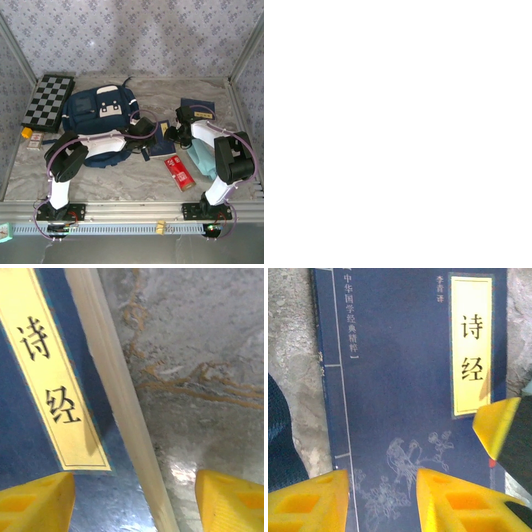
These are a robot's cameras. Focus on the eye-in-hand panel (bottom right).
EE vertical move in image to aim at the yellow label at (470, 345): up
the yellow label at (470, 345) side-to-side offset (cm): 6.1 right
